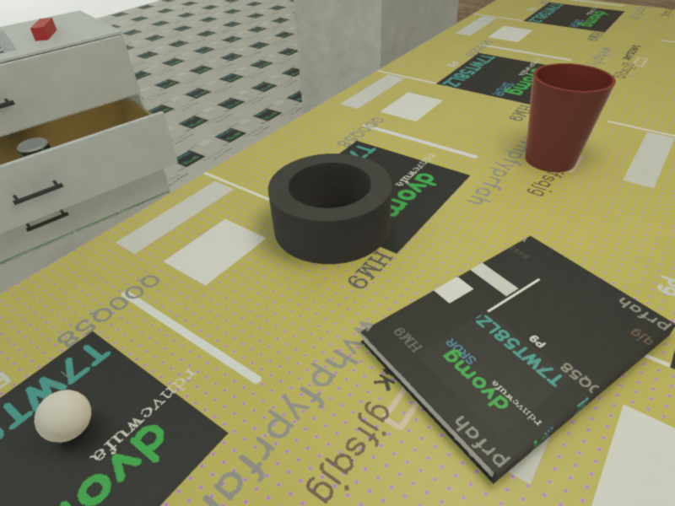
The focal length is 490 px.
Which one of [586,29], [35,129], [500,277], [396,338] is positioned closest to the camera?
[396,338]

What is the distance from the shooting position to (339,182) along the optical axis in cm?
48.6

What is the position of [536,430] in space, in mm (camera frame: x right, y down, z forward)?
(120, 107, 294)

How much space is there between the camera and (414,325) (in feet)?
1.18

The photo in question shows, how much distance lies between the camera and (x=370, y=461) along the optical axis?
0.29 meters

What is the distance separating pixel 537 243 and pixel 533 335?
10.8 centimetres

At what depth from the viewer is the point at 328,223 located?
402 millimetres

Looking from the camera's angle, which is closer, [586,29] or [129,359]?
[129,359]

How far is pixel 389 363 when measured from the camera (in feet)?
1.12

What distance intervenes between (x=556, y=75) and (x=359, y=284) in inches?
12.95

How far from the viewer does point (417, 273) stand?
41.9 cm

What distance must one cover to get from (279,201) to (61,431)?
0.23m

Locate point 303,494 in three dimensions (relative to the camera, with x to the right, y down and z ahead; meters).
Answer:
(-0.020, 0.140, 0.282)

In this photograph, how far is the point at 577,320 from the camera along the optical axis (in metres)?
0.36

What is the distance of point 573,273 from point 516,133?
10.57 inches

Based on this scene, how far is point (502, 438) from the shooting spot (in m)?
0.29

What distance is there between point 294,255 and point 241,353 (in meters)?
0.11

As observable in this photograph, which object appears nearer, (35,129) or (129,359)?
(129,359)

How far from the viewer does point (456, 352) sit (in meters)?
0.34

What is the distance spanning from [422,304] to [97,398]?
0.24m

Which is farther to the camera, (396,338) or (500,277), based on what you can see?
(500,277)

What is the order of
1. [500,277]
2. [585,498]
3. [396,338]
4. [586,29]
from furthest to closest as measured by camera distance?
[586,29] → [500,277] → [396,338] → [585,498]

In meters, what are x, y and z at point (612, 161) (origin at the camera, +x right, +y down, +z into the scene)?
(0.309, -0.103, 0.548)
